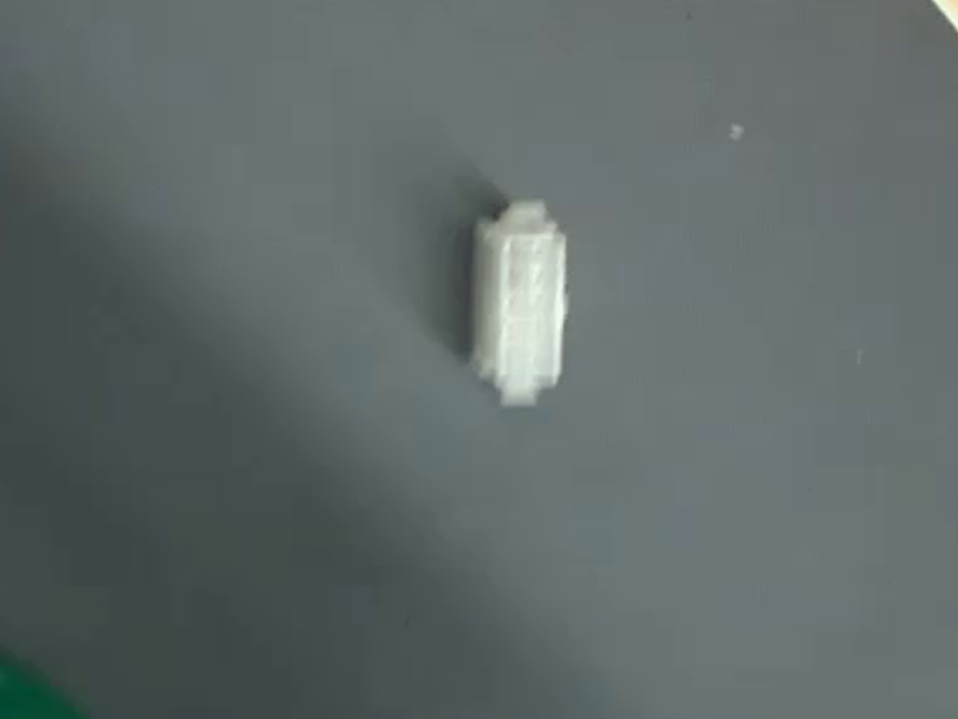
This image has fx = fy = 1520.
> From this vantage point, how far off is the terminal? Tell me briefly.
Somewhere near 24.1 cm.
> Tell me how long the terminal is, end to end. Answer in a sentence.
It's 3.3 cm long.
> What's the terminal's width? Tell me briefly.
The terminal: about 1.6 cm.
